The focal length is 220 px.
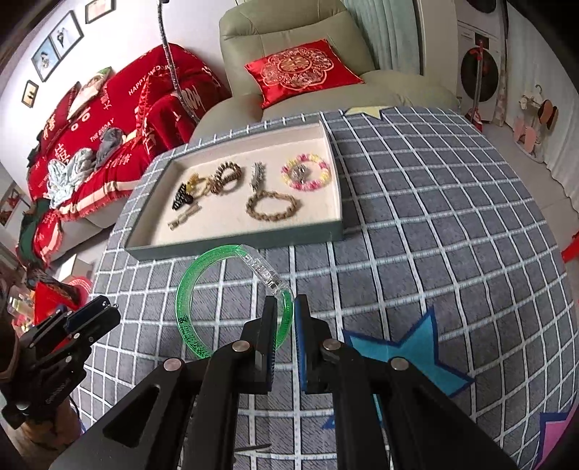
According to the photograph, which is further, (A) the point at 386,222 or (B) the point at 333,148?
(B) the point at 333,148

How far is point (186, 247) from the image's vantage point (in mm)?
239

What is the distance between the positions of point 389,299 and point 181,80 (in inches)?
56.59

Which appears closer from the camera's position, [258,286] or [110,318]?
[110,318]

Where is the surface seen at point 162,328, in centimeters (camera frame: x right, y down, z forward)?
(-13.8, 9.3, 21.5)

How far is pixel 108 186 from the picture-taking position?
885 mm

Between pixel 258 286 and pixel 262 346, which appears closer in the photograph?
pixel 262 346

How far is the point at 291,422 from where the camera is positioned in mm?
140

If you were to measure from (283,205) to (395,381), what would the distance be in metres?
0.23

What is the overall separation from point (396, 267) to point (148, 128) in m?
0.99

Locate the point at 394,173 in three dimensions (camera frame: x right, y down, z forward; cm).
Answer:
(14.5, -9.6, 25.4)

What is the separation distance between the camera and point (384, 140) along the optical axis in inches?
11.74

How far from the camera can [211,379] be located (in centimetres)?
6.0

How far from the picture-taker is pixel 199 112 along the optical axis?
95.9 cm

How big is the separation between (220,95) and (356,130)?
1275 mm

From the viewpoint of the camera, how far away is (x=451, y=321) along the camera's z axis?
14.8cm

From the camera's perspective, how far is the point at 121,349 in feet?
0.69

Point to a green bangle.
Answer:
[188, 311]
